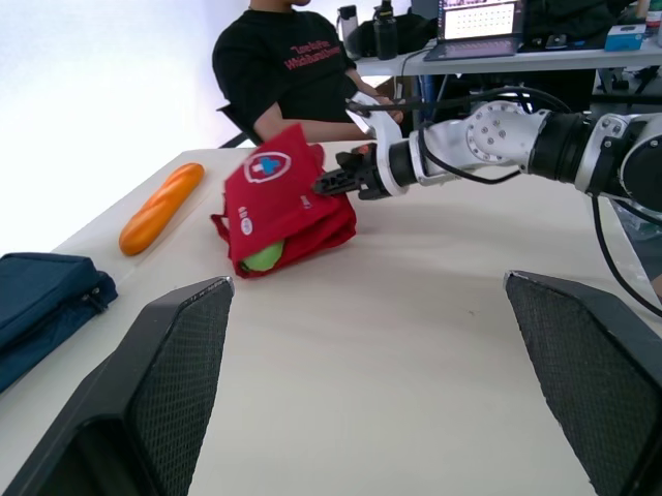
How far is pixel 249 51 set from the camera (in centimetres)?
93.9

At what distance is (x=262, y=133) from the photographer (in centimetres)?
96.4

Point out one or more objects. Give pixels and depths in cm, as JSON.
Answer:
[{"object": "black shirt", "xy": [289, 73], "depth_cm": 100.0}]

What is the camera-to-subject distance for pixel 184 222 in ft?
2.08

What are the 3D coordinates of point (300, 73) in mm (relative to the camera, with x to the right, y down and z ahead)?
(-79, -440, 1015)

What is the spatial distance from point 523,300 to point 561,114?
322 millimetres

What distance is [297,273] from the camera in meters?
0.47

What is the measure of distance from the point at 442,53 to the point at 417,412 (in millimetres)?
1352

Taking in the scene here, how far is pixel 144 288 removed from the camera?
0.51 meters

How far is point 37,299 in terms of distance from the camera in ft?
1.41

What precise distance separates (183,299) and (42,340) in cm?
46.0

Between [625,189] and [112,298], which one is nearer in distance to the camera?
[625,189]

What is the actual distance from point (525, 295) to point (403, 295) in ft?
1.05

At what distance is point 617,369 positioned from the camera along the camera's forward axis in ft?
0.21

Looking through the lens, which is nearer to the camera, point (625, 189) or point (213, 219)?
point (625, 189)

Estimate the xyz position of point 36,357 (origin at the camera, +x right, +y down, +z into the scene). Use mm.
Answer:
(-312, 113, 427)

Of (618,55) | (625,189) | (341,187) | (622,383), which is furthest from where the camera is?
(618,55)

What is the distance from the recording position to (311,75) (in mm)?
1035
